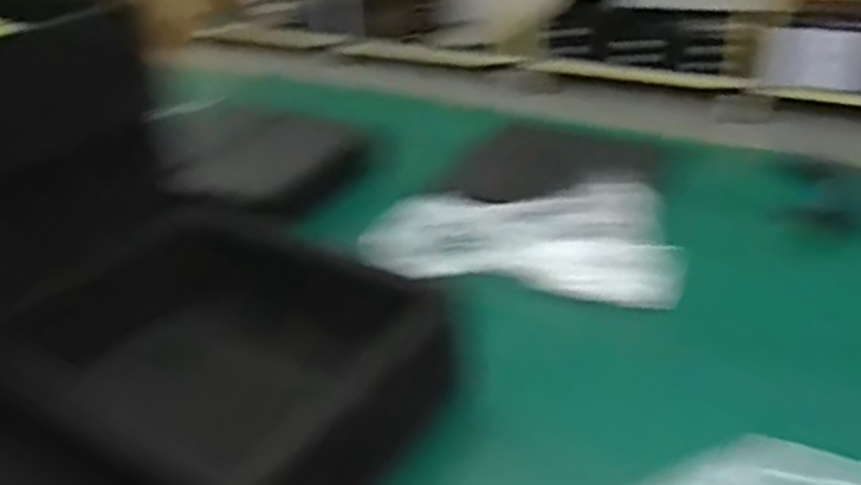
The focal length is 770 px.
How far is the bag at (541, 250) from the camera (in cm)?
95.7
